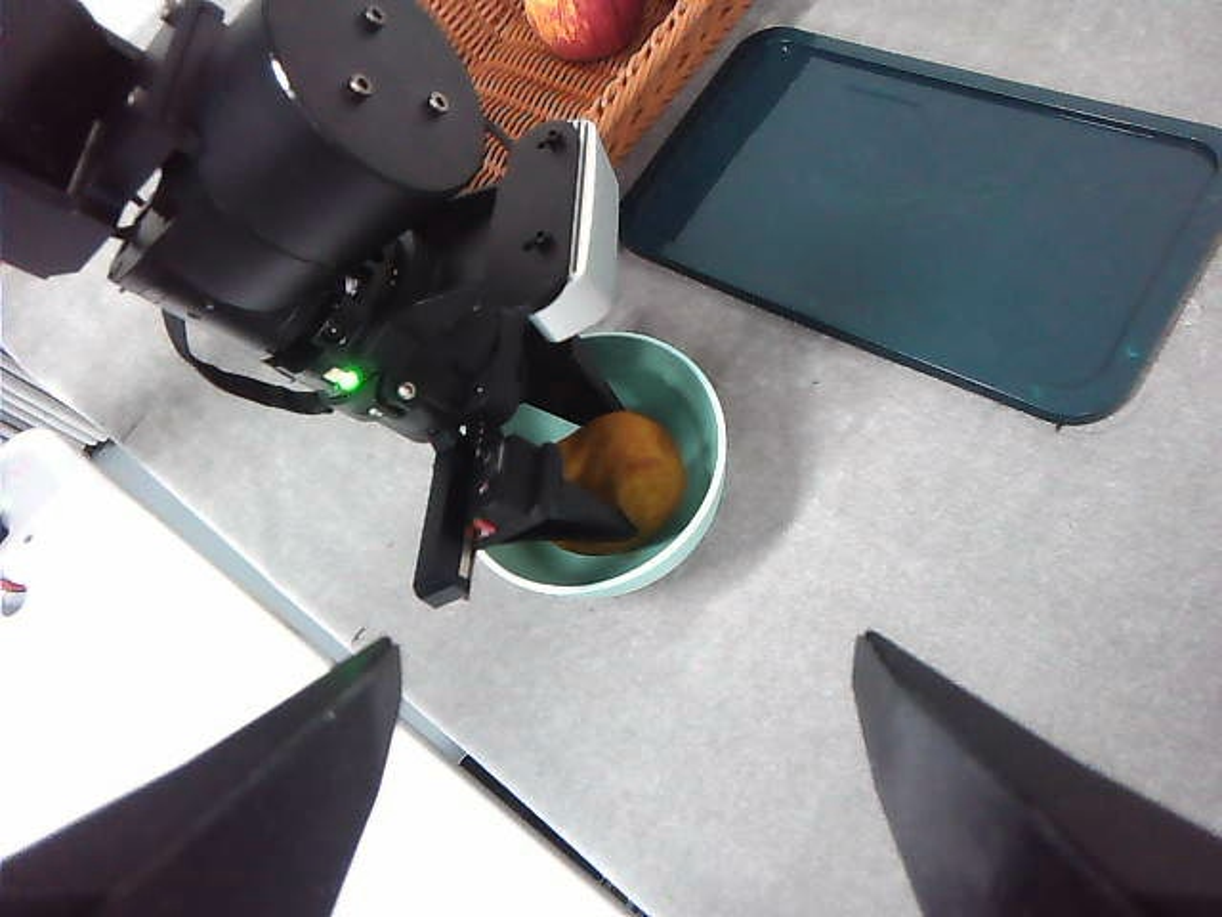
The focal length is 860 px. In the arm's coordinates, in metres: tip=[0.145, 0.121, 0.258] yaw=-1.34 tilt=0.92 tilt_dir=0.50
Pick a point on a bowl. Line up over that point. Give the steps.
Bowl: pixel (692, 409)
Spot straight below the gripper: (832, 833)
Gap right in the picture ≈ -0.038 m
Gap up in the picture ≈ 0.170 m
Picture right, in the arm's axes = (cos(yaw), sin(yaw)) = (cos(-1.34), sin(-1.34)) = (0.229, -0.973)
Picture up, in the arm's axes = (-sin(yaw), cos(yaw)) = (0.973, 0.229)
Move = gap right × picture right + gap up × picture up = -0.038 × (0.229, -0.973) + 0.170 × (0.973, 0.229) = (0.157, 0.076) m
Goal = tip + move = (0.145, 0.121) + (0.157, 0.076) = (0.302, 0.197) m
Length of the move = √(0.157² + 0.076²) = 0.174 m
Lined up already (within 0.02 m)? 0.174 ≥ 0.02, so no
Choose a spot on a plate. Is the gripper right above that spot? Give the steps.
Plate: pixel (917, 213)
Spot straight below the gripper: (832, 833)
Gap right in the picture ≈ 0.072 m
Gap up in the picture ≈ 0.275 m
Picture right, in the arm's axes = (cos(yaw), sin(yaw)) = (cos(-1.34), sin(-1.34)) = (0.229, -0.973)
Picture up, in the arm's axes = (-sin(yaw), cos(yaw)) = (0.973, 0.229)
Move = gap right × picture right + gap up × picture up = 0.072 × (0.229, -0.973) + 0.275 × (0.973, 0.229) = (0.284, -0.007) m
Goal = tip + move = (0.145, 0.121) + (0.284, -0.007) = (0.429, 0.114) m
Length of the move = √(0.284² + (-0.007)²) = 0.284 m
Lined up (within 0.02 m)? 0.284 ≥ 0.02, so no
